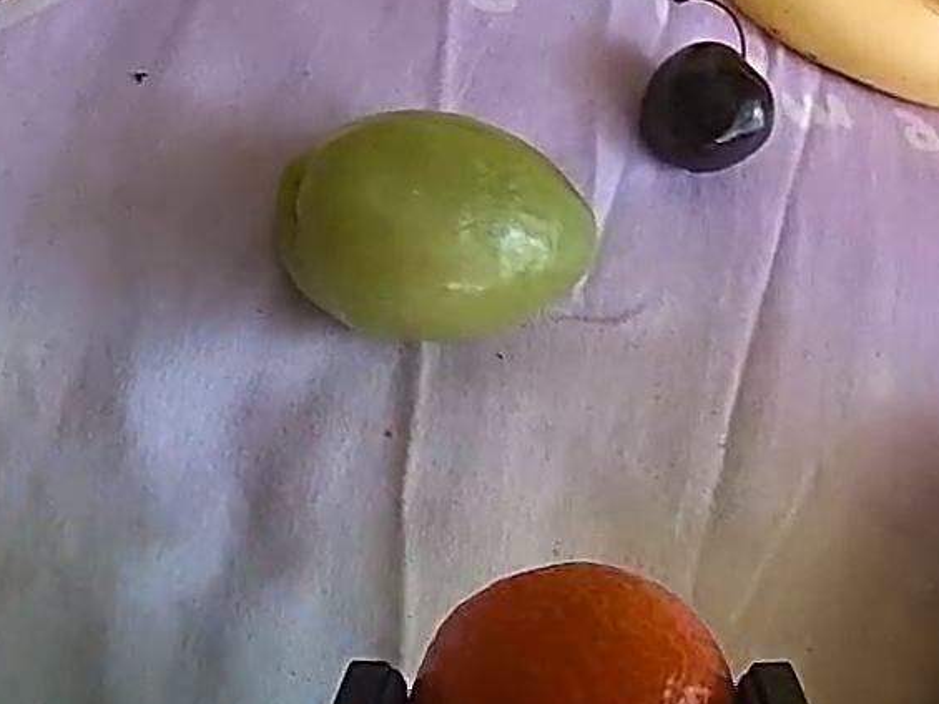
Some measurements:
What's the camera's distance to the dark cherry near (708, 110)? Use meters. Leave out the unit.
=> 0.206
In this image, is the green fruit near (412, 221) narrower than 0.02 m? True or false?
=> false
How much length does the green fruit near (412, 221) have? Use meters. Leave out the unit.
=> 0.054
